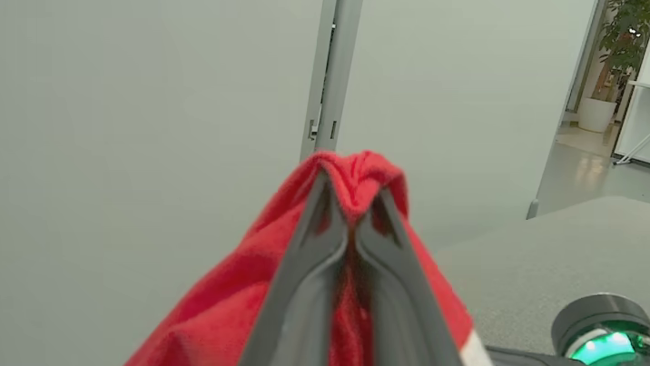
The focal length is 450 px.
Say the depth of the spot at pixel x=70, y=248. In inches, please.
25 in

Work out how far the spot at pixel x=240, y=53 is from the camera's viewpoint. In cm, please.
68 cm

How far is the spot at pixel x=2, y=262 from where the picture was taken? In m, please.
0.58 m

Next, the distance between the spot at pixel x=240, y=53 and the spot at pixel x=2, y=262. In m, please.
0.44 m

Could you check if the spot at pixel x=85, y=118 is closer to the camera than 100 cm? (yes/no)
Yes

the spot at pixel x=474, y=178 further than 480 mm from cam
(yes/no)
Yes

